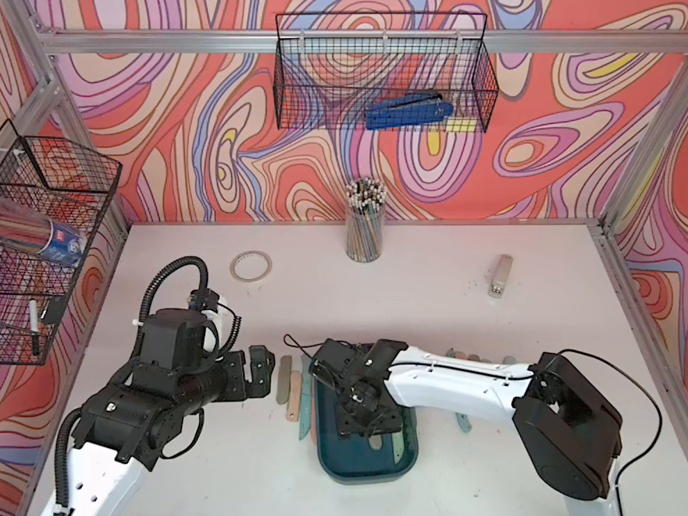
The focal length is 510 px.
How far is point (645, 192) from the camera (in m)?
1.139
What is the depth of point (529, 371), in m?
0.539
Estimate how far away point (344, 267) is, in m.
1.162
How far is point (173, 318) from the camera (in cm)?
55.6
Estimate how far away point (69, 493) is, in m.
0.447
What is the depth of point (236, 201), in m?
1.221
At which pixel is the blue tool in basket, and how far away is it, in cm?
(413, 109), 83.3 cm
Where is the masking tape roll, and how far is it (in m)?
(246, 252), 1.174 m
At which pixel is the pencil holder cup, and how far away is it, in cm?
(365, 198), 102.5 cm
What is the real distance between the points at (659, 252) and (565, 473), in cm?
78.4
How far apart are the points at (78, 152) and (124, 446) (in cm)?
57.2
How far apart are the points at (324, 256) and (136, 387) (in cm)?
66.9
